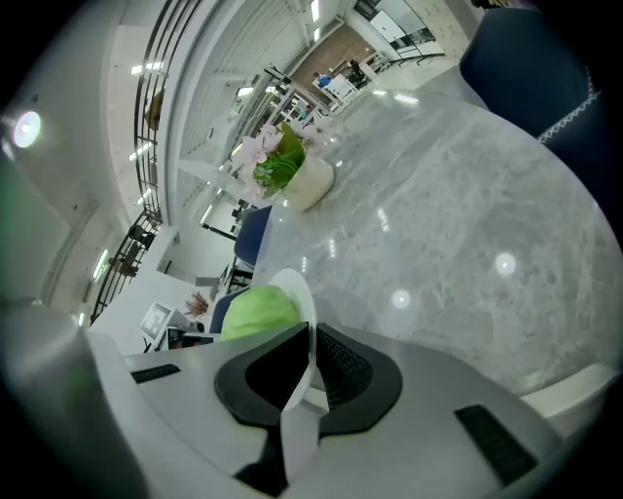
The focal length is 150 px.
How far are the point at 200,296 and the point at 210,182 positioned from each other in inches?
99.96

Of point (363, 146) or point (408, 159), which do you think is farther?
point (363, 146)

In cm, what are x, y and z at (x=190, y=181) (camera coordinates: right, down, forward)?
(-375.6, -220.4, 347.8)

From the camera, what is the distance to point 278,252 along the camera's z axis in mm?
403

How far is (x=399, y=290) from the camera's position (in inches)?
4.92

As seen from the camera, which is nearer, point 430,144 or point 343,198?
point 430,144

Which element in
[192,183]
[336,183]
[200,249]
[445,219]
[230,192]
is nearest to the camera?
[445,219]

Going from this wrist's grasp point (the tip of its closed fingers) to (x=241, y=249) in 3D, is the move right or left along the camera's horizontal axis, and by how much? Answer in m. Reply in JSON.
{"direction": "left", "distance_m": 0.331}

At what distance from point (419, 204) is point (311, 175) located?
8.22 inches

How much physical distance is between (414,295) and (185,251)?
6605mm

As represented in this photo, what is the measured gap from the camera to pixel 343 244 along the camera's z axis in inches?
8.32

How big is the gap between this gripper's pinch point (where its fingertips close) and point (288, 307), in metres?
0.031

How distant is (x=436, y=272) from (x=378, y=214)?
102 mm

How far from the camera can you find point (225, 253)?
565.6 centimetres

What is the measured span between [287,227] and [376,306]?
1.121 ft

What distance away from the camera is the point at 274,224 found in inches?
21.44

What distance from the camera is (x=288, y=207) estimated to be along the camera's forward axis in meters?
0.493

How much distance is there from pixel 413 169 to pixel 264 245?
1.724 ft

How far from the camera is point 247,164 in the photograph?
232mm

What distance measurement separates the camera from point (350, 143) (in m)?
0.311

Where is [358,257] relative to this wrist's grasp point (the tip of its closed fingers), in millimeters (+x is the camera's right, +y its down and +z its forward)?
(64, -48, 73)

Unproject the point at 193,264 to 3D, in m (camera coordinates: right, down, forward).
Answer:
(-4.533, 0.410, 4.681)

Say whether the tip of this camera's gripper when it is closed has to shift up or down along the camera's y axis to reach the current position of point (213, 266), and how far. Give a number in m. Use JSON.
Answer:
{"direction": "down", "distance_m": 0.457}

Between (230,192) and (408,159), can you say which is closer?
(408,159)

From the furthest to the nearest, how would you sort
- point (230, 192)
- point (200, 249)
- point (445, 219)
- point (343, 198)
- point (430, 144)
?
point (200, 249)
point (230, 192)
point (343, 198)
point (430, 144)
point (445, 219)

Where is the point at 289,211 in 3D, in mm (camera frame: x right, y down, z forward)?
(-76, -135, 463)

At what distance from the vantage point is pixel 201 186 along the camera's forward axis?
14.074ft
